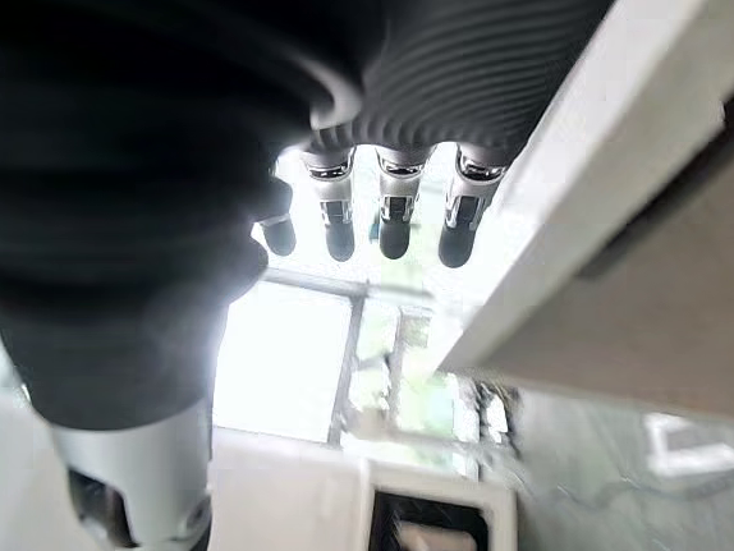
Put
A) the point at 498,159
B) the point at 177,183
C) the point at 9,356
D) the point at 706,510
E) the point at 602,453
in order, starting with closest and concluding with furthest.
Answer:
the point at 177,183 → the point at 9,356 → the point at 498,159 → the point at 706,510 → the point at 602,453

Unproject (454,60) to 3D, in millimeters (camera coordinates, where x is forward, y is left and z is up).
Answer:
(96, -20, 49)

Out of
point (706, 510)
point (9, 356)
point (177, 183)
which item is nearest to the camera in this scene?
point (177, 183)

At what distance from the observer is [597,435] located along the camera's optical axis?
1189 mm

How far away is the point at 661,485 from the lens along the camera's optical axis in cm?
93.4

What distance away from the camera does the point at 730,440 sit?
0.80 metres

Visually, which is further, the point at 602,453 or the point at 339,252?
the point at 602,453

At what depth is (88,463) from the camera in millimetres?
143

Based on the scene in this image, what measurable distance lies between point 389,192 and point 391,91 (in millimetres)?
88

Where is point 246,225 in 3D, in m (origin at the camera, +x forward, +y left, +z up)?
(0.076, 0.023, 0.009)

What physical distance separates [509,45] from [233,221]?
2.64 inches

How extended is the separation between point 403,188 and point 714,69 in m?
0.13

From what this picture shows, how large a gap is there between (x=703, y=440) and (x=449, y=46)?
3.709 ft

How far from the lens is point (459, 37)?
0.09 meters

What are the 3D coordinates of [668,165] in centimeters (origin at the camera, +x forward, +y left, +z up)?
(21.3, -15.6, 5.7)

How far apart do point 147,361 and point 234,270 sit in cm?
2.5

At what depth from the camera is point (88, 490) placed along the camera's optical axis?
0.16 meters

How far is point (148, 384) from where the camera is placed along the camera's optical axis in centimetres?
11.3

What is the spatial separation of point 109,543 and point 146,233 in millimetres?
220

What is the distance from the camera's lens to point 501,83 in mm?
99

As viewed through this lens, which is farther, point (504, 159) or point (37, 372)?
point (504, 159)

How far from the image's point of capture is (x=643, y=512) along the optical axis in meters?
0.97
